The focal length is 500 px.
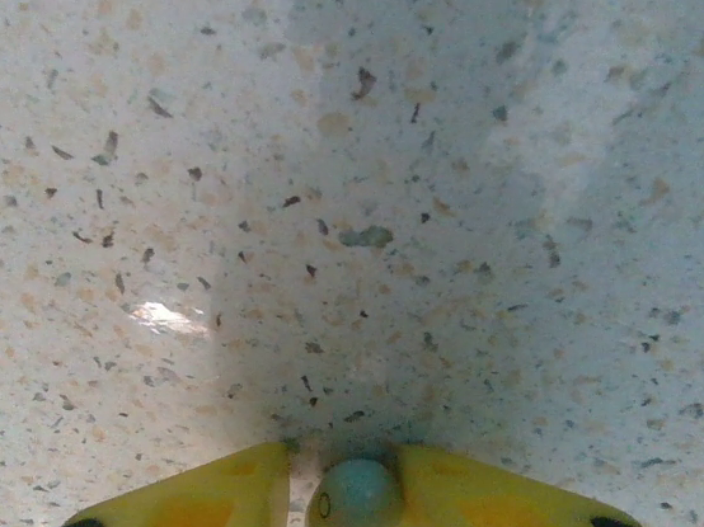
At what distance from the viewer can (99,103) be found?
0.07 meters

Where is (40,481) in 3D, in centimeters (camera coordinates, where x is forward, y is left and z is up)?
(10.1, 6.7, -4.7)

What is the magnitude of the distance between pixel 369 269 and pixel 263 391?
0.03 metres

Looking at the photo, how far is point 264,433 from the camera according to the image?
9.0cm

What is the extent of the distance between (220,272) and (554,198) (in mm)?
49

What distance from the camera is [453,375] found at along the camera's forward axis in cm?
8.1

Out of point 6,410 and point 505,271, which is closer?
point 505,271

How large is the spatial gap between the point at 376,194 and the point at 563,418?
50mm

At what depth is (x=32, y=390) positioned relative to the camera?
90 mm

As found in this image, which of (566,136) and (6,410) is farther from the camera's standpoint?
(6,410)

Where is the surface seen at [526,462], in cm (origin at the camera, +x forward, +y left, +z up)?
(8.8, -3.1, -3.6)

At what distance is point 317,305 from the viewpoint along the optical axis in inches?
3.03

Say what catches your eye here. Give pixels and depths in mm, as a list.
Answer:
- earbud (356,516): 79 mm

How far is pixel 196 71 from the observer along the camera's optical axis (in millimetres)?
63

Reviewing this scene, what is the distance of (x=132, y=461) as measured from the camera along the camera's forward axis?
9.6cm

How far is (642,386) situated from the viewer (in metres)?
0.08

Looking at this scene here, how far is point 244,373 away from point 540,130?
0.06 meters

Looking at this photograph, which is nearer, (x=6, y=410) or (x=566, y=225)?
(x=566, y=225)
